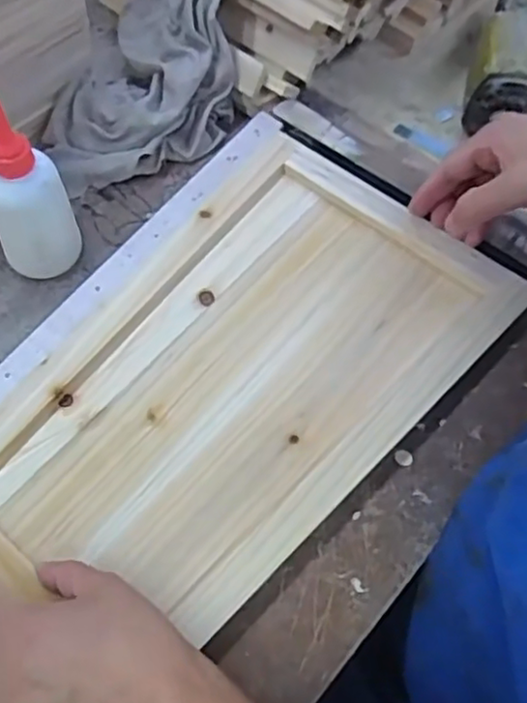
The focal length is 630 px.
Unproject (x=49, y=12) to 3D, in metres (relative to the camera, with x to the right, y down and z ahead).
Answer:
(-0.181, -0.274, 0.534)

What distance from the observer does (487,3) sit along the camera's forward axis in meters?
0.724

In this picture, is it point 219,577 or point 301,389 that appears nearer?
point 219,577

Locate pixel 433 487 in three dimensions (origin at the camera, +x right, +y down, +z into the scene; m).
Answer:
(0.115, 0.100, 0.451)

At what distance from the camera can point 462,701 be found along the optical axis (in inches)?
14.86

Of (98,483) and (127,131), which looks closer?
(98,483)

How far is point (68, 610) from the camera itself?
1.016 feet

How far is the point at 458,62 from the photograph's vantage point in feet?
2.225

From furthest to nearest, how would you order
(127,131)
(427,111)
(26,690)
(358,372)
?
(427,111)
(127,131)
(358,372)
(26,690)

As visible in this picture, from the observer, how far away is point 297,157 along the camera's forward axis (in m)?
0.571

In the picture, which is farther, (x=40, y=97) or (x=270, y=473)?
(x=40, y=97)

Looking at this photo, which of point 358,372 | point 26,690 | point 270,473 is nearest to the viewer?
point 26,690

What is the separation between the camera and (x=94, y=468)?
1.399ft

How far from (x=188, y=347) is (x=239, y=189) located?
0.509ft

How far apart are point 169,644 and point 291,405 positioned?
0.203 metres

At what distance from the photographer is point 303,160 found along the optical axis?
57.1 centimetres

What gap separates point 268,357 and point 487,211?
17.5 centimetres

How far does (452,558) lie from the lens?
407 mm

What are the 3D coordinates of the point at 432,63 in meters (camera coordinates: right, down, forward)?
(0.154, -0.269, 0.666)

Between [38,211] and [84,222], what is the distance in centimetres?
10.0

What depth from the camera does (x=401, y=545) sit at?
42.8 cm

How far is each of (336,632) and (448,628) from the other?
0.069m

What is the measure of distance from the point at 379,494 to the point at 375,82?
41.5 centimetres
